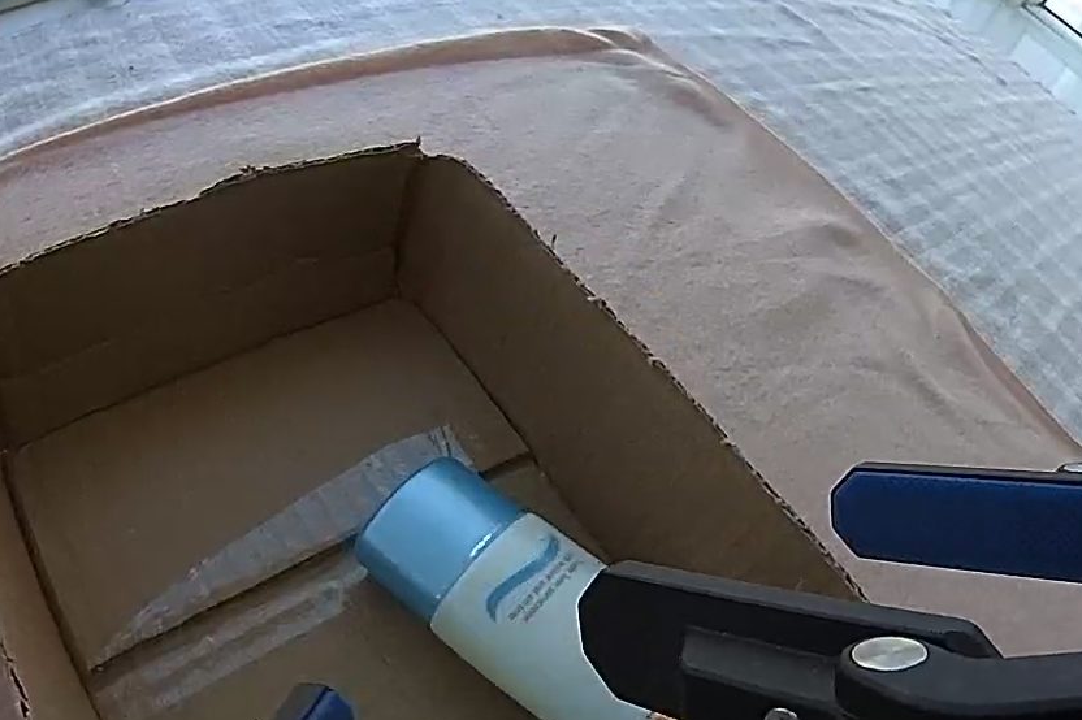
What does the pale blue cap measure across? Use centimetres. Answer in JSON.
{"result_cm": 4.0}
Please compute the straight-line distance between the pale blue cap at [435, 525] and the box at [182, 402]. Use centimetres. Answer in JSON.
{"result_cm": 9.9}
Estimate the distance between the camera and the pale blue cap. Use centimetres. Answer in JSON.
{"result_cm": 20.2}
